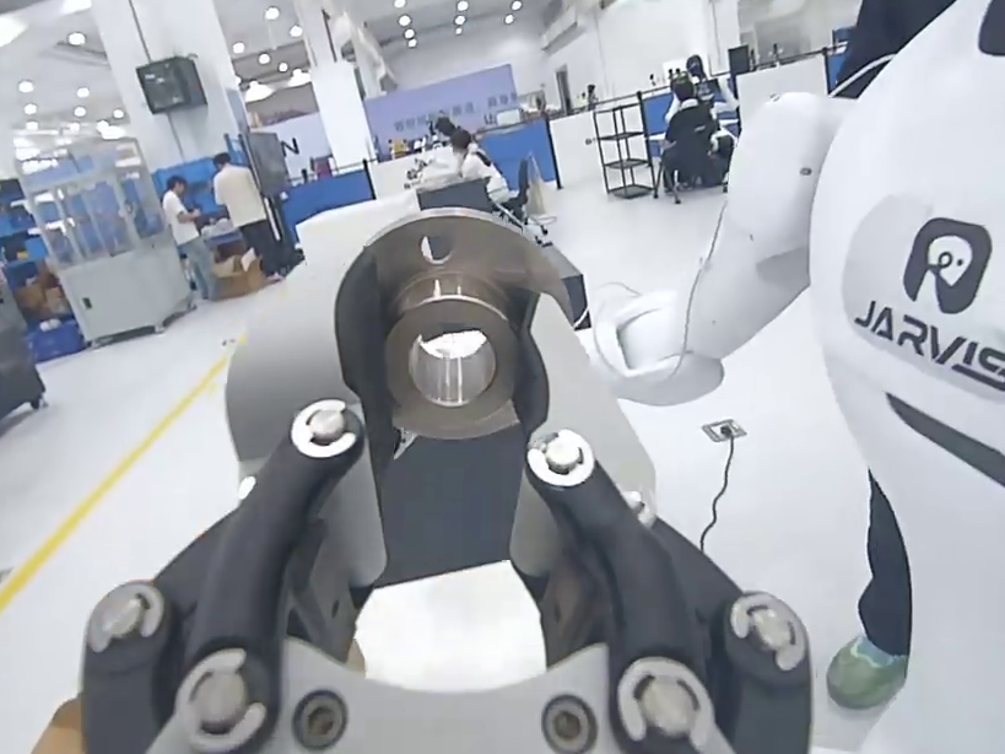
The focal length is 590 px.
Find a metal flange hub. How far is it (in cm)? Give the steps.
Pixel: (444, 357)
Endpoints: (437, 211), (499, 430)
Apparent size = √((499 - 437)² + (430 - 211)²) = 228 px
True size ≈ 5.2 cm
Depth = focal length × true size / apparent size = 590 × 5.2 / 228 = 13.5 cm
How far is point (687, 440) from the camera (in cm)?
218.6
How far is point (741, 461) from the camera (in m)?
2.00
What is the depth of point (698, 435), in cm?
219.9
